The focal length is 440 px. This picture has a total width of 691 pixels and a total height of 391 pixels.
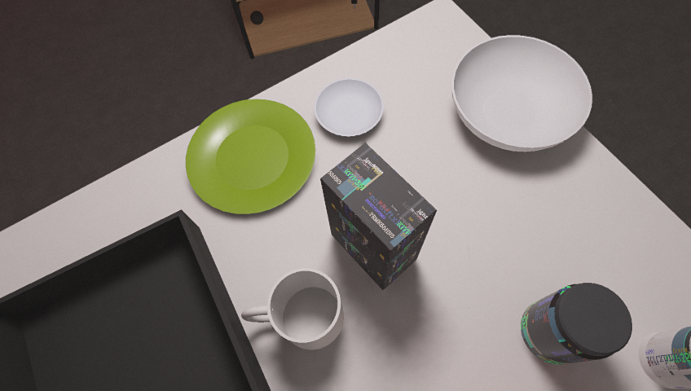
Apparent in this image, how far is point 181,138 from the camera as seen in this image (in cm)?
66.4

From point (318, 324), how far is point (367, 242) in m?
0.153

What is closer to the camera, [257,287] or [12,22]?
[257,287]

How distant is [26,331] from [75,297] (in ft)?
0.219

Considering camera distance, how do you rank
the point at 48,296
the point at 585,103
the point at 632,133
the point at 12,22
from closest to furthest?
the point at 48,296, the point at 585,103, the point at 632,133, the point at 12,22

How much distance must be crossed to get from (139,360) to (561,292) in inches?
19.20

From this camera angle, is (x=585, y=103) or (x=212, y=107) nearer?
(x=585, y=103)

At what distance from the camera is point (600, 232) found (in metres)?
0.582

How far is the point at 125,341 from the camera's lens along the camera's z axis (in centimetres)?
54.5

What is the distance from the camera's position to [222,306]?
49.6 cm

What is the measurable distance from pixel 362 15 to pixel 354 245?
5.382 feet

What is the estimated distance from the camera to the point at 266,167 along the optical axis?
0.635 m

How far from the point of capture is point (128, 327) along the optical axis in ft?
1.810

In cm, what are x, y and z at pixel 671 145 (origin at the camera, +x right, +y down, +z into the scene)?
(120.2, -18.5, 163.4)

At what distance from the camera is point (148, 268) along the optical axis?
582 mm

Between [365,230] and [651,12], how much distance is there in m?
2.111

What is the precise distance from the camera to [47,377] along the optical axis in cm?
53.2

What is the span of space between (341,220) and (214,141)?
10.80 inches

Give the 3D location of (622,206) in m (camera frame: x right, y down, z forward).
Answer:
(0.373, 0.015, 0.596)

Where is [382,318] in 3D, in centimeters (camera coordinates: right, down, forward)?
(4.6, 15.2, 54.9)

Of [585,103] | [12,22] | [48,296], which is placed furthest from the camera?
[12,22]

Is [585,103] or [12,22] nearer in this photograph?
[585,103]

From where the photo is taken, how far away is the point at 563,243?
57.8cm
